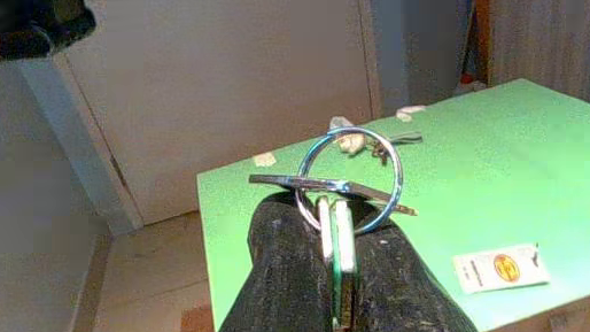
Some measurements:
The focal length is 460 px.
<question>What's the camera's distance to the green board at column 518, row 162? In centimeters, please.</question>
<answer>60.7</answer>
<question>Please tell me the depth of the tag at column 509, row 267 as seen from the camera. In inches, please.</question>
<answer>18.2</answer>
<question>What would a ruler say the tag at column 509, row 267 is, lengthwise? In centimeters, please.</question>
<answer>8.3</answer>
